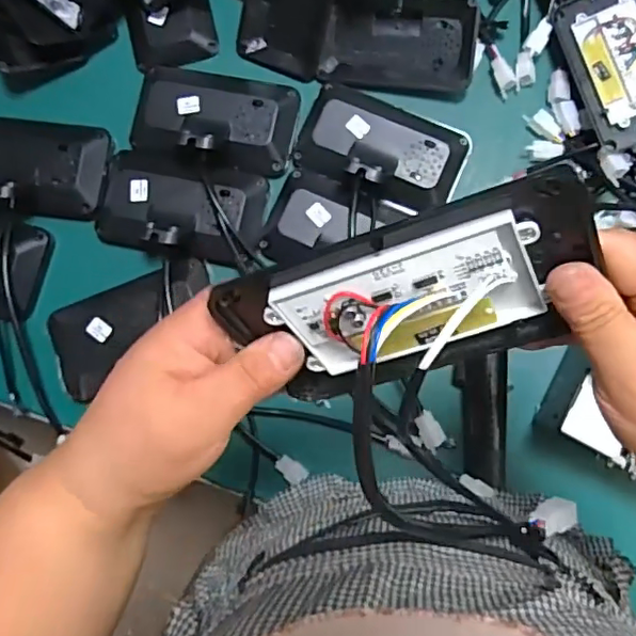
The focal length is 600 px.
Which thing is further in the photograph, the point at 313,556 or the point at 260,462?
the point at 260,462

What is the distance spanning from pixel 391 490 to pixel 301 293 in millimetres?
322

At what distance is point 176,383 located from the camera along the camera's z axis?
10.55 inches

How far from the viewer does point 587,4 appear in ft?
1.764

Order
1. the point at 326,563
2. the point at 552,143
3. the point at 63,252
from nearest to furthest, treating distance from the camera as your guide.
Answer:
the point at 326,563 → the point at 552,143 → the point at 63,252

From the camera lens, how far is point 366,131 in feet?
1.850

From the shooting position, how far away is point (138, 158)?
61.5cm

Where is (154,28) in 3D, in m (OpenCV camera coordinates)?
(-0.167, -0.296, 0.609)

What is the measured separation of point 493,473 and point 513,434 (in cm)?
4.7

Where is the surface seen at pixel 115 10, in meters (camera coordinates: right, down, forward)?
(-0.208, -0.317, 0.615)

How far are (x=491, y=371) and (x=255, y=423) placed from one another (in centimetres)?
22.6

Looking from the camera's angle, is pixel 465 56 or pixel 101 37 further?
pixel 101 37

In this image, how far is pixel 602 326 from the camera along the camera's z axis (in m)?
0.236

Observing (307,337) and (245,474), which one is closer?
(307,337)

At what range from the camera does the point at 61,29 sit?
1.989 feet

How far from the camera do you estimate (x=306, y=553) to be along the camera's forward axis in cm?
34.5

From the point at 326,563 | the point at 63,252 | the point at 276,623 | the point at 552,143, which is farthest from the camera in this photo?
the point at 63,252

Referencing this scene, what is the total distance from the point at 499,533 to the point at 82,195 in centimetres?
48.6

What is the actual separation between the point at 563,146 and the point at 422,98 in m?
0.147

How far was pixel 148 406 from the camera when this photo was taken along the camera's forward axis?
261 mm

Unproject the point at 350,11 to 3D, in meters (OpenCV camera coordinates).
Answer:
(0.032, -0.307, 0.579)

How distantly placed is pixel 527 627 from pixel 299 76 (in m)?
0.523

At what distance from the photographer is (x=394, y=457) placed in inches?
21.91
